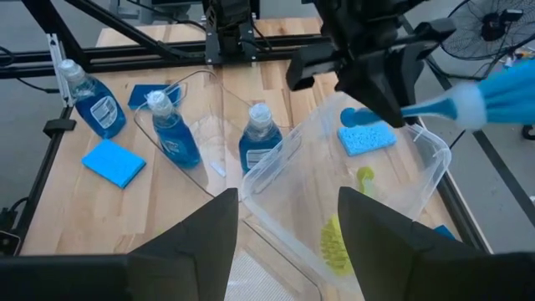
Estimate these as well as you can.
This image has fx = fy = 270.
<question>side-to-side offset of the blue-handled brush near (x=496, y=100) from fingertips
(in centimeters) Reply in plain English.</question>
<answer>The lateral offset of the blue-handled brush near (x=496, y=100) from the gripper fingertips is 15.3 cm right.</answer>
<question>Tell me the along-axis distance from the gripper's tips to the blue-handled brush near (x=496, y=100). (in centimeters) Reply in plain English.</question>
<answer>Only counting the approach direction, the blue-handled brush near (x=496, y=100) is forward of the fingertip plane by 9.5 cm.</answer>
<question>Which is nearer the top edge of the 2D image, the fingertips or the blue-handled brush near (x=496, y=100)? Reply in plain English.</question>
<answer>The blue-handled brush near (x=496, y=100) is closer to the top edge than the fingertips.</answer>
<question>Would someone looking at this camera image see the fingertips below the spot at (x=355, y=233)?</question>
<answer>No.</answer>
